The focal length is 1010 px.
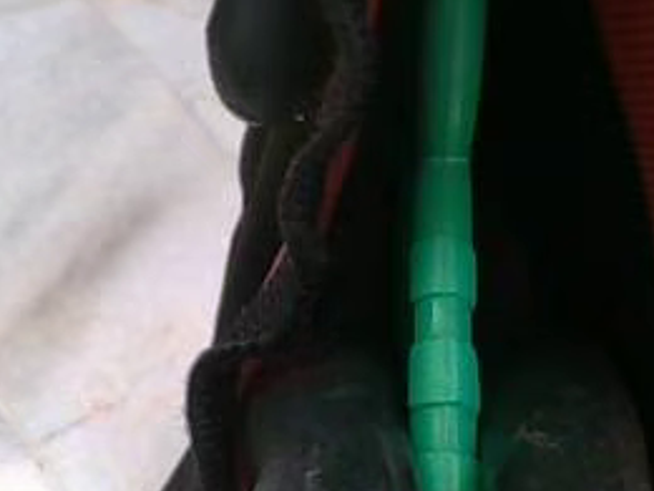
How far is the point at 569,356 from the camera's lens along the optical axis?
0.279ft

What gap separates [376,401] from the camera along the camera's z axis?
7.6cm

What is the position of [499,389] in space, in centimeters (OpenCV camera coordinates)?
(1.4, 1.2, 8.1)

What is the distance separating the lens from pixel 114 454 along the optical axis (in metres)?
0.84

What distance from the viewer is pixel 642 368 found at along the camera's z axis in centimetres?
8.5

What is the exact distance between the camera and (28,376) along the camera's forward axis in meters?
0.88

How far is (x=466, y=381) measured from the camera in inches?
3.00

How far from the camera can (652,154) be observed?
77 mm

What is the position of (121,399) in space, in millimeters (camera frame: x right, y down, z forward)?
(-175, 134, 870)

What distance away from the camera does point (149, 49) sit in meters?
1.09

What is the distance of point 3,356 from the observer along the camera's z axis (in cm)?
89.0
